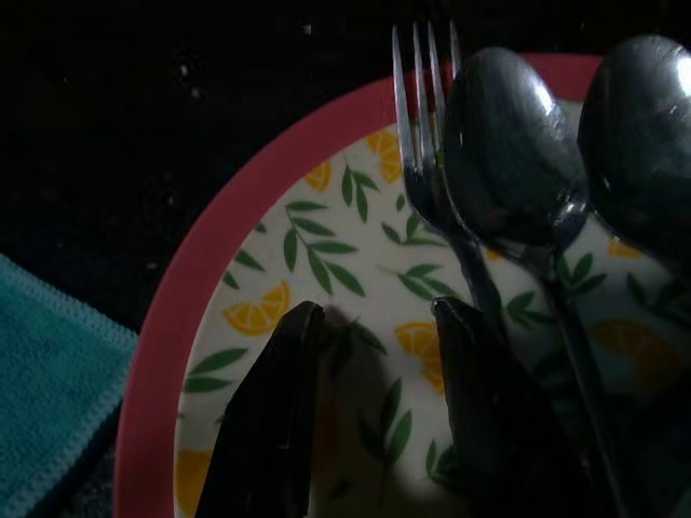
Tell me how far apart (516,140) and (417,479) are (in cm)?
8.5

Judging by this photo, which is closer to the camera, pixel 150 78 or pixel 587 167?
pixel 587 167

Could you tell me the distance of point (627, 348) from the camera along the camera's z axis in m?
0.106

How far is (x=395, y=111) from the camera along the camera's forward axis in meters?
0.134

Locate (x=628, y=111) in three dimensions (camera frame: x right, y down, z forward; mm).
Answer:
(73, -36, 116)

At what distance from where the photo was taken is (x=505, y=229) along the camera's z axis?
0.112 m

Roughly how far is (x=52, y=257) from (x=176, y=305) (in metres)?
0.060

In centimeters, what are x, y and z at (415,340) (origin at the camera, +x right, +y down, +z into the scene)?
(1.6, 2.3, 11.2)

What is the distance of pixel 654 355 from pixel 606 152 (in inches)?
2.10

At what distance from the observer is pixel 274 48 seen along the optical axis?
18.3 cm

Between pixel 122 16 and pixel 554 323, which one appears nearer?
pixel 554 323

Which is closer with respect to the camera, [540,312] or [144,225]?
[540,312]

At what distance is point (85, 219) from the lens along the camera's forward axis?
151mm

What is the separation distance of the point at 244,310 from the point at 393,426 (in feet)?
0.158

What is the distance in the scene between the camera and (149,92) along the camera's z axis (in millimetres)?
179

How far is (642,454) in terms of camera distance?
0.094 m

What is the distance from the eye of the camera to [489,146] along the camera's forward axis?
0.367ft

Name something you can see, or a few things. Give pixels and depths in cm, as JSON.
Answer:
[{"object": "fork", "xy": [427, 130], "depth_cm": 13.1}]
